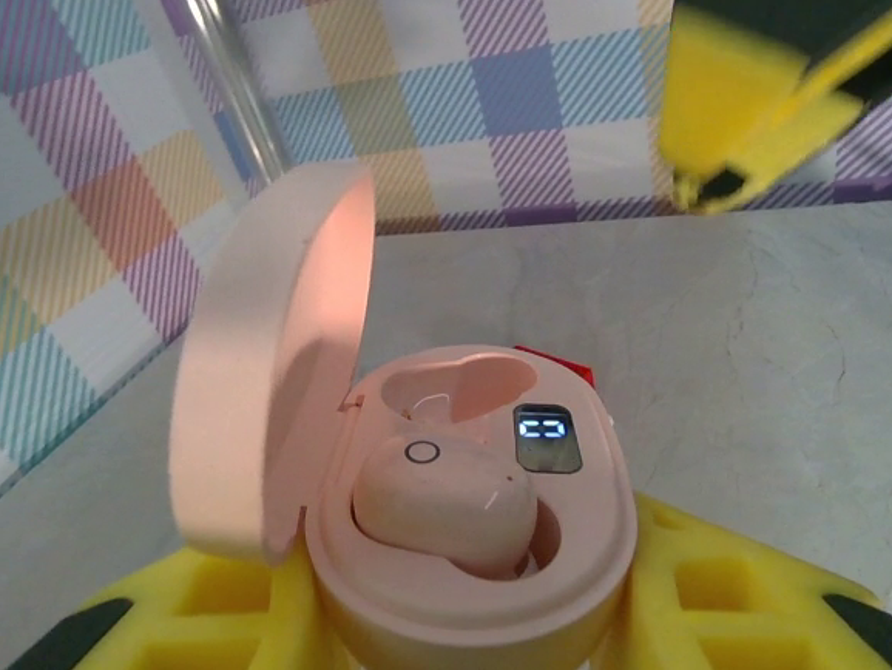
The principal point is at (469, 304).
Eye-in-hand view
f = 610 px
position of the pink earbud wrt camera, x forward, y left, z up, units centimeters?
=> (6.2, 0.3, -2.1)
